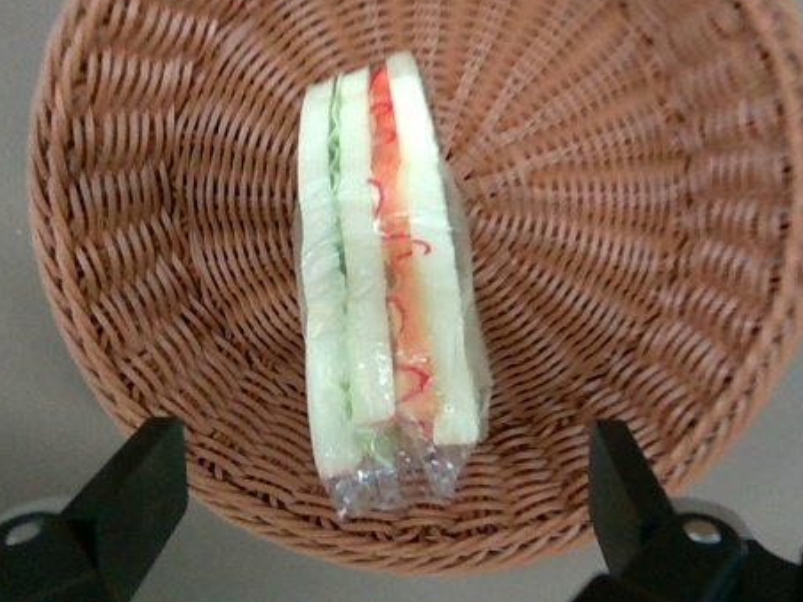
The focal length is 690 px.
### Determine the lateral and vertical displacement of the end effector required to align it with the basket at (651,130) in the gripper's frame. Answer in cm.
Right by 9.8 centimetres; up by 6.4 centimetres.

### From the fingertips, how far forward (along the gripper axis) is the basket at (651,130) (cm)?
~13.2 centimetres.

